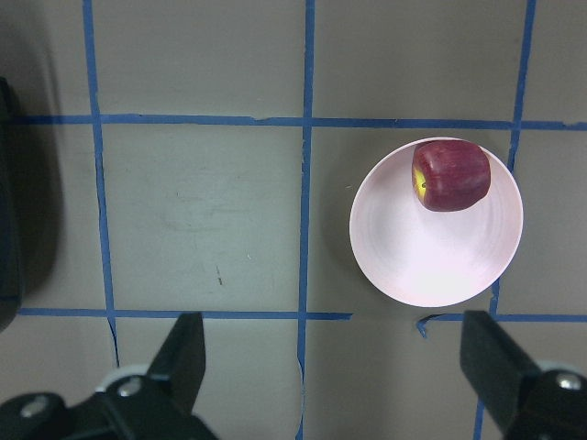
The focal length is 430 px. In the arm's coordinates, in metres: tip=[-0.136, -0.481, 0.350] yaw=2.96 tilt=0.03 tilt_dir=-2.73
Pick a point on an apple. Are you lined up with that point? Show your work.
Apple: at (451, 174)
Where the gripper would land: (309, 196)
Gap right in the image ~ 0.138 m
Gap up in the image ~ 0.029 m
Image right, in the arm's axes = (cos(yaw), sin(yaw)) = (cos(2.96), sin(2.96)) = (-0.984, 0.181)
Image up, in the arm's axes = (-sin(yaw), cos(yaw)) = (-0.181, -0.984)
Move = gap right * image right + gap up * image up = 0.138 * (-0.984, 0.181) + 0.029 * (-0.181, -0.984) = (-0.141, -0.004) m
Target = tip + move = (-0.136, -0.481) + (-0.141, -0.004) = (-0.277, -0.485) m
Length of the move = sqrt((-0.141)**2 + (-0.004)**2) = 0.141 m
Lined up (within 0.02 m)? 0.141 >= 0.02, so no
